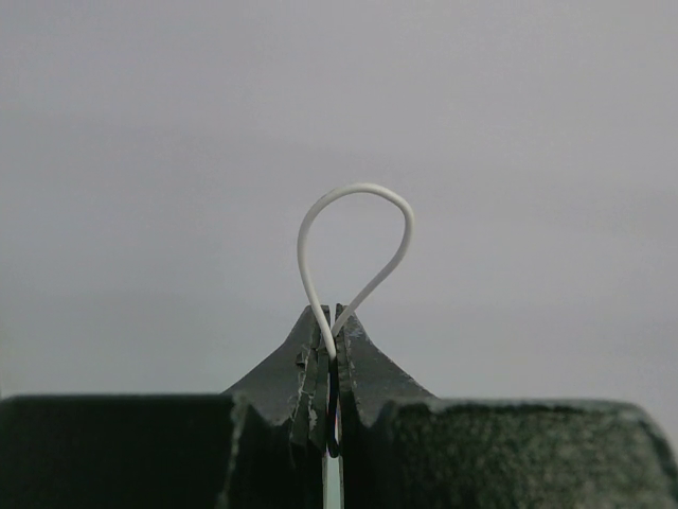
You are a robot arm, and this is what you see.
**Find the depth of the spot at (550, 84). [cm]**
37.0 centimetres.

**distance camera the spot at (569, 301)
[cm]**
49.5 centimetres.

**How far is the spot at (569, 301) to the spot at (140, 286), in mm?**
436 millimetres.

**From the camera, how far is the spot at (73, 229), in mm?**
363 millimetres.

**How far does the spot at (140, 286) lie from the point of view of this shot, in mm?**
400 millimetres.

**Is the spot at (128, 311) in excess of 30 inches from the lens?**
No.

